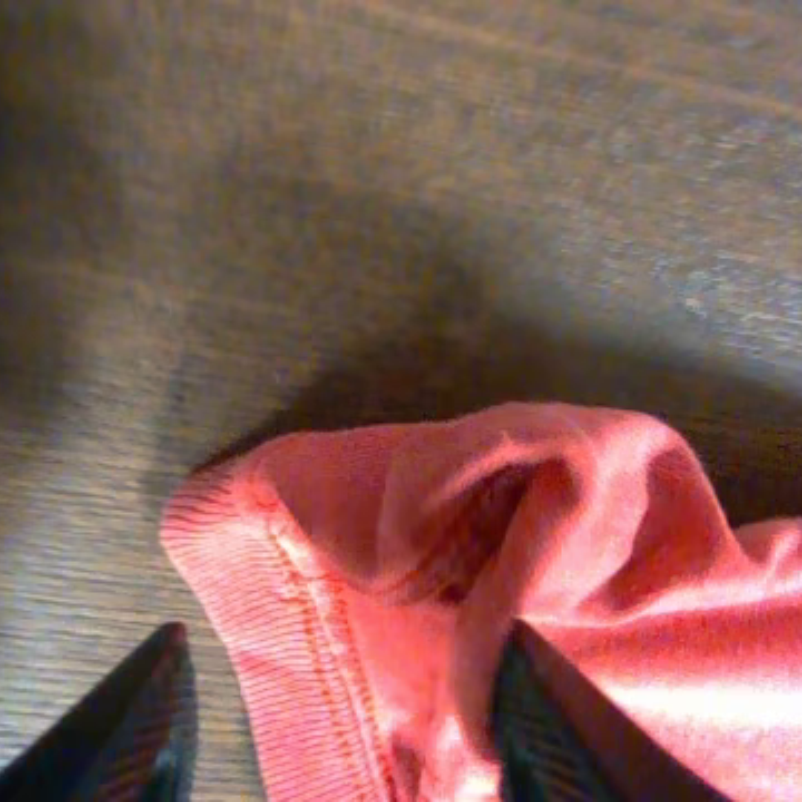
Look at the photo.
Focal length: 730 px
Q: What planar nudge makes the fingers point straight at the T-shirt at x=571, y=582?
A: 1.3 inches to the right and 0.1 inches up
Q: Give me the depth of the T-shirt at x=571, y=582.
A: Approx. 4.2 inches
